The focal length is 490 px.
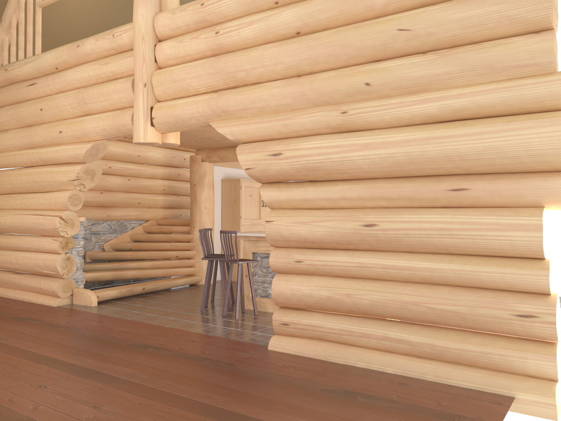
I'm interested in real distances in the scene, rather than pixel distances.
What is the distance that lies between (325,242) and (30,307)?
18.4 feet

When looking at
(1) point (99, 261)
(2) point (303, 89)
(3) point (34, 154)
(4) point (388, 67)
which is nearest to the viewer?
(4) point (388, 67)

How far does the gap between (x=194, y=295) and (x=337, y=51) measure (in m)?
5.81

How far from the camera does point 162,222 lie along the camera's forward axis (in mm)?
11574

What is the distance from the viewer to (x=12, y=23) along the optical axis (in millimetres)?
9561

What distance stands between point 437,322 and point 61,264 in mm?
6317

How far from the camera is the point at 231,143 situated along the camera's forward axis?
10.1 meters

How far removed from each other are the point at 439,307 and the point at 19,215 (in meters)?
7.61

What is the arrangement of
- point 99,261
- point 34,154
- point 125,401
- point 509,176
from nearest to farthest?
point 125,401 < point 509,176 < point 34,154 < point 99,261

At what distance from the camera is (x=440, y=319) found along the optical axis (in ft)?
15.1

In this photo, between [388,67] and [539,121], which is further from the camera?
[388,67]

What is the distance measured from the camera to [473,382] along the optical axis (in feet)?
14.3

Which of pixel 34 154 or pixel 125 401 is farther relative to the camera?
pixel 34 154

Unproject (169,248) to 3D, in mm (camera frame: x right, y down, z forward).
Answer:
(-2482, 852, 10868)

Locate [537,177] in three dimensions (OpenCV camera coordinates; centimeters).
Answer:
(226, -29, 427)

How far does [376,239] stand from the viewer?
498cm

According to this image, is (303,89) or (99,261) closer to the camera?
(303,89)

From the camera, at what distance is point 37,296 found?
8564 mm

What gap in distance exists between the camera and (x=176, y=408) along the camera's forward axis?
12.8ft

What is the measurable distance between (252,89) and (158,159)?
20.2 feet

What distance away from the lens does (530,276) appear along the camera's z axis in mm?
4185

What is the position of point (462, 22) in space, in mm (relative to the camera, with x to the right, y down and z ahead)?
(1697, -1759, 4540)

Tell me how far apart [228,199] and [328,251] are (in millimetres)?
6492
